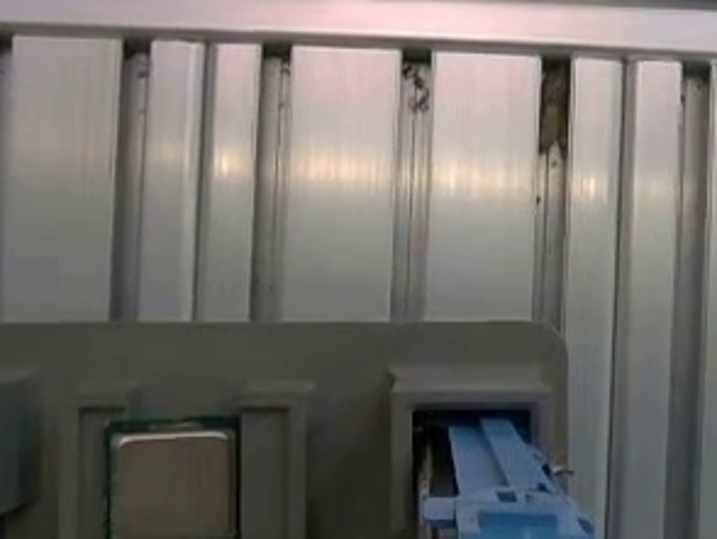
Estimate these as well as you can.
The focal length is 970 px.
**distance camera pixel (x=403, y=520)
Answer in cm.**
24.6

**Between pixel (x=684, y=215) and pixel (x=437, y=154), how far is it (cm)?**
7.3

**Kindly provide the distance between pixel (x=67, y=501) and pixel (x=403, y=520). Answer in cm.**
8.9

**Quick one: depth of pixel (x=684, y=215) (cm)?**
27.1

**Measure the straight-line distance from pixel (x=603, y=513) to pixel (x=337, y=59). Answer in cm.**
14.8

